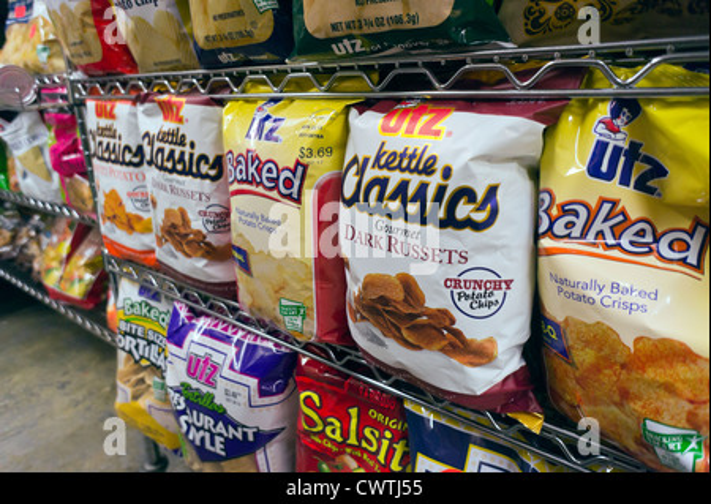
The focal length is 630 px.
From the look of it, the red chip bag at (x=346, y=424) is 73 cm from the camera.
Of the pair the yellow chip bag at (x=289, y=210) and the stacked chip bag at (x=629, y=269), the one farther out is the yellow chip bag.
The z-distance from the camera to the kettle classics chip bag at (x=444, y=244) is 54 cm.
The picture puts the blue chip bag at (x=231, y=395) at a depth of 79 cm.
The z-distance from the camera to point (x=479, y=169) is 52 cm.
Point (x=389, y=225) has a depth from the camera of 57 cm.
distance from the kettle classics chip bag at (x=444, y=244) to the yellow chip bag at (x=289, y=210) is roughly 20 cm
